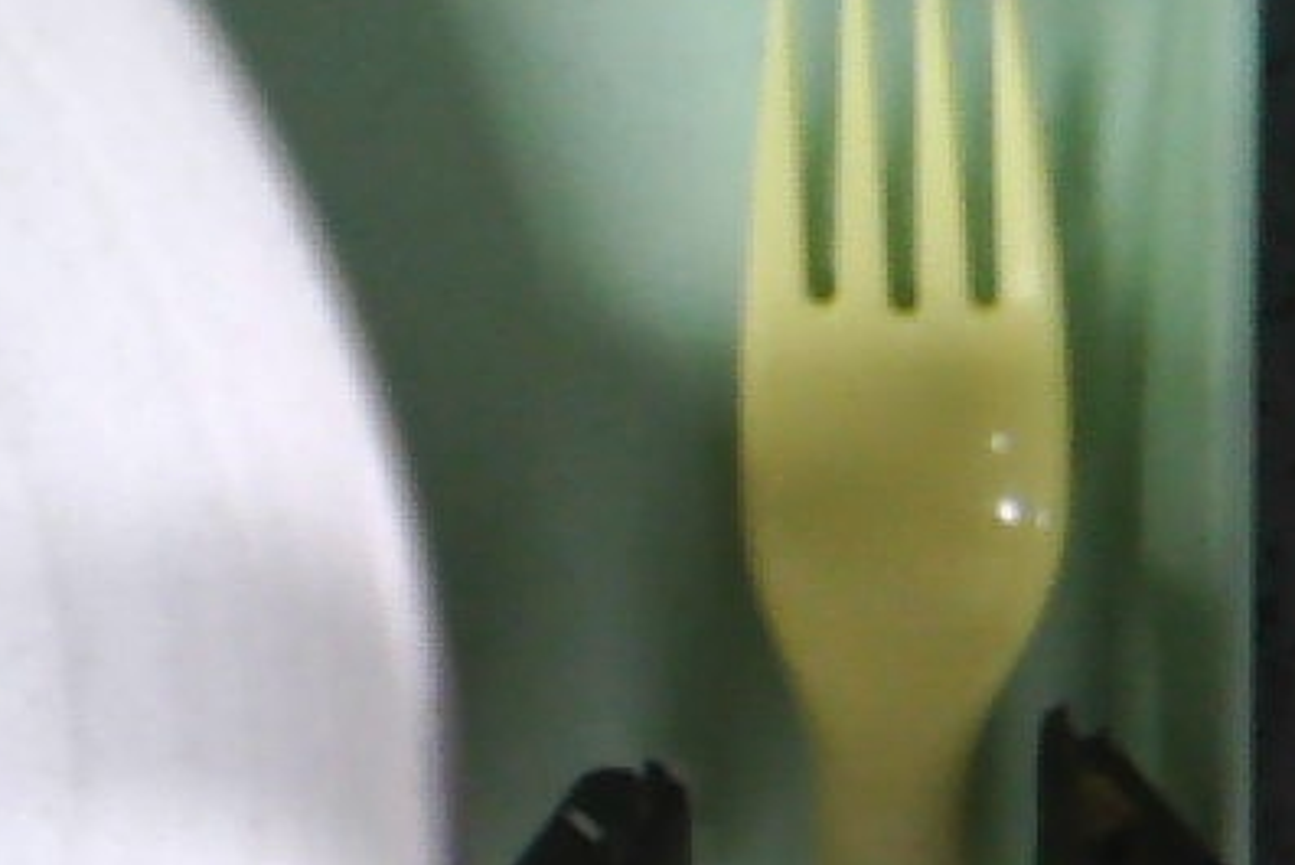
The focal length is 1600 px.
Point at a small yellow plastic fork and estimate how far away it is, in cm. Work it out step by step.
Location: (905, 429)
Edges: (768, 621), (1032, 621)
Apparent size = 1032 - 768 = 264 px
Real size ≈ 2.0 cm
Depth = focal length * real size / apparent size = 1600 * 2.0 / 264 = 12.1 cm
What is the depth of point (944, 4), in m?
0.118
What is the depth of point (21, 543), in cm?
13.1
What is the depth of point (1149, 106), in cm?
11.8
